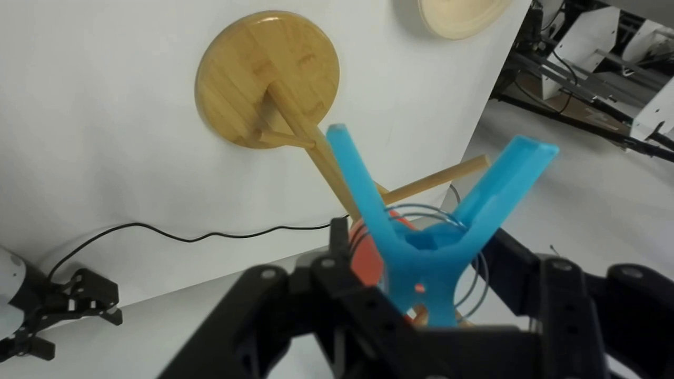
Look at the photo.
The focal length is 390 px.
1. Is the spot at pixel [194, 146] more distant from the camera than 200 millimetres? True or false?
True
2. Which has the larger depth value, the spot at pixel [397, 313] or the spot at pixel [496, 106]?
The spot at pixel [496, 106]
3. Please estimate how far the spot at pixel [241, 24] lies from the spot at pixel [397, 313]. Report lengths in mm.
Roughly 351 millimetres
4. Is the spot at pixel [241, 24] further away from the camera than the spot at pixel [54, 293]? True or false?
False
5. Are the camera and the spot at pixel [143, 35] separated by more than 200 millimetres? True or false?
True
